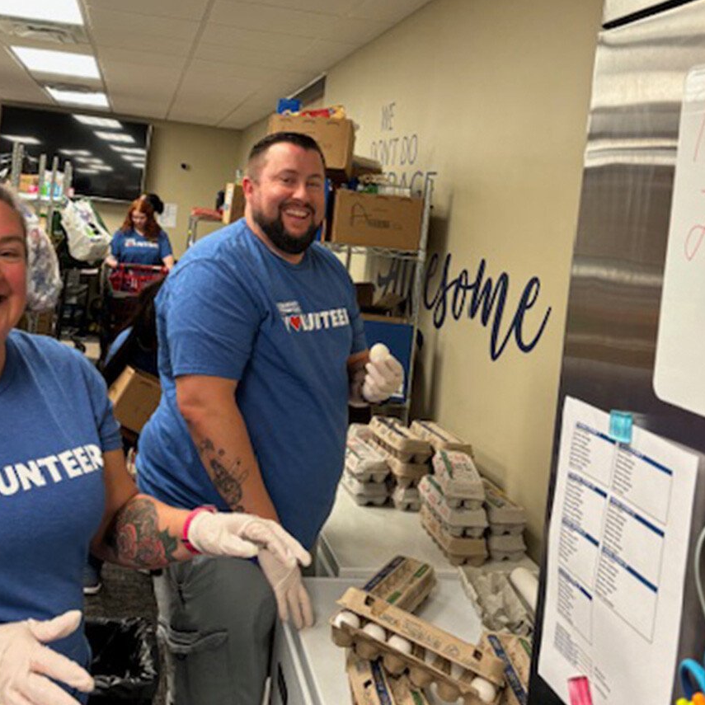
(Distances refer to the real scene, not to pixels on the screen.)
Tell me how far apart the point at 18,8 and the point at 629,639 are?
527 cm

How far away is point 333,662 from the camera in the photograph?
1.65 metres

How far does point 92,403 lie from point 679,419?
110 cm

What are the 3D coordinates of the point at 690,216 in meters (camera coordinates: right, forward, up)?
(0.26, 0.64, 0.11)

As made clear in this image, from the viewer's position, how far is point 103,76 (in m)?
7.36

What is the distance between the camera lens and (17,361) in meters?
1.38

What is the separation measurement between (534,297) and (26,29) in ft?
14.1

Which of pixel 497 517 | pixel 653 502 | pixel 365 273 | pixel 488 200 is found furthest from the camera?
pixel 365 273

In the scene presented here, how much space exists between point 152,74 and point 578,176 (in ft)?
17.6

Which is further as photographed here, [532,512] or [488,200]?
[488,200]

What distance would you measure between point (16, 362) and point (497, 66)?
245 cm

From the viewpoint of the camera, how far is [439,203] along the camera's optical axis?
3697mm

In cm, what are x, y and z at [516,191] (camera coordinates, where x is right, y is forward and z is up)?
(59, 297, 58)

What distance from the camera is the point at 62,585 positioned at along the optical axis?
1.34m

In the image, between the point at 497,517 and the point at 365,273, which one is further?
the point at 365,273

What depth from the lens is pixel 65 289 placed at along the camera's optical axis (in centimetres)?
837

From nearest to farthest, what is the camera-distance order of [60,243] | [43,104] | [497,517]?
[497,517] < [60,243] < [43,104]

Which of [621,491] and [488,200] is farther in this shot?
[488,200]

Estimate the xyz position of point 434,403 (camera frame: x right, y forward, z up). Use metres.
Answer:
(0.36, 3.58, -0.22)

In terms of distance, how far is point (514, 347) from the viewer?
9.59 ft

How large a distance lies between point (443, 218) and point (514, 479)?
4.24 ft

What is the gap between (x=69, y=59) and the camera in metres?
6.63

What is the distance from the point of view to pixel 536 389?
2739 millimetres
